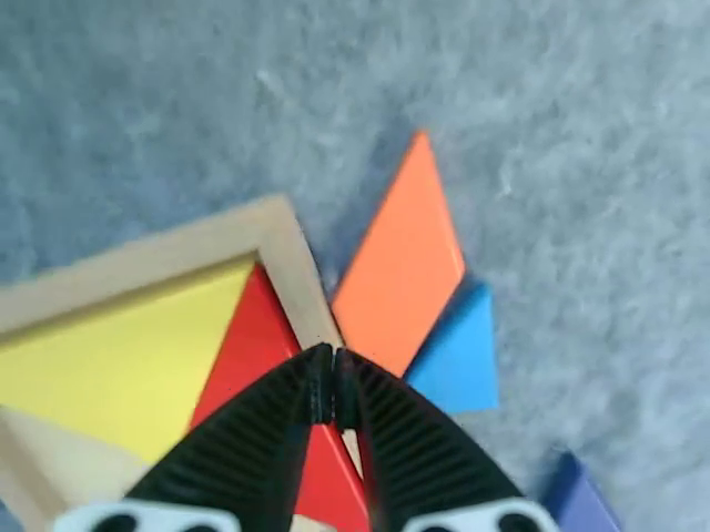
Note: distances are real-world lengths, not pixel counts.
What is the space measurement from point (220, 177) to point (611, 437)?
13.3cm

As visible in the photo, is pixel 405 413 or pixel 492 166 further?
pixel 492 166

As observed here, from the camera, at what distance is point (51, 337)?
0.431 feet

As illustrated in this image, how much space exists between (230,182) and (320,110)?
0.094ft

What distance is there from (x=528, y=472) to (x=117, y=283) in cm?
13.0

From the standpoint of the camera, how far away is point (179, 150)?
0.121m

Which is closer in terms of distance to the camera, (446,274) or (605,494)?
(446,274)

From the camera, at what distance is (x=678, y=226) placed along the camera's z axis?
12.4cm

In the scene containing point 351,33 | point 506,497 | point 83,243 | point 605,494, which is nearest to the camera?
point 506,497

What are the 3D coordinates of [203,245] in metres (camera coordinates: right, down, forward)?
(-0.039, -0.005, 0.120)

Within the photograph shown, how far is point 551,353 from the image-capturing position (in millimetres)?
139

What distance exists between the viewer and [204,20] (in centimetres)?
11.1

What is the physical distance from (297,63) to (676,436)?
0.483ft

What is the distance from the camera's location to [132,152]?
122mm

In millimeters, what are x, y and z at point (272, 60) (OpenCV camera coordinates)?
(-21, -46, 113)

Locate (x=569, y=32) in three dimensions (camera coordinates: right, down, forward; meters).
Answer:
(0.044, -0.051, 0.109)

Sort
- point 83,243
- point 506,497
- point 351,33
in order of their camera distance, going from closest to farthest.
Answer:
point 506,497 < point 351,33 < point 83,243

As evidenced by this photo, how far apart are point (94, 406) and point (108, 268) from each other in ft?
0.140

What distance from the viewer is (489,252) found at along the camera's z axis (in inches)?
5.05

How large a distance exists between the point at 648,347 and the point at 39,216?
165 mm

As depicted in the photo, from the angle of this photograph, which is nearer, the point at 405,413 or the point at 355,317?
the point at 405,413

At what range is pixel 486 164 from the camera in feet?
0.394

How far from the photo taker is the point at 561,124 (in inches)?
4.56
